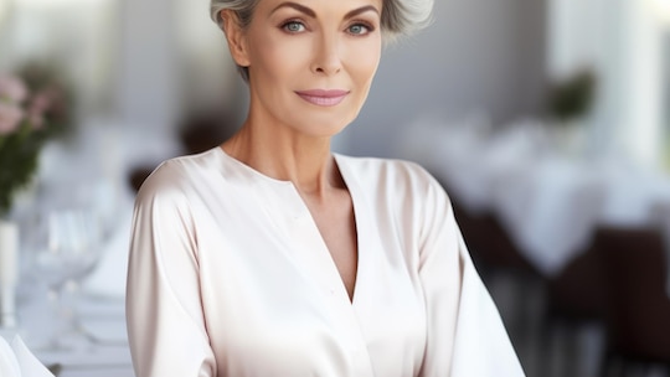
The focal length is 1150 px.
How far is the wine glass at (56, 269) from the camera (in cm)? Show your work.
Edge pixels: (85, 209), (51, 348)
Real size ≈ 30.5 cm
Apparent size = √((85 - 51)² + (348 - 209)²) = 143 px
Depth = focal length × real size / apparent size = 1150 × 30.5 / 143 = 245.3 cm
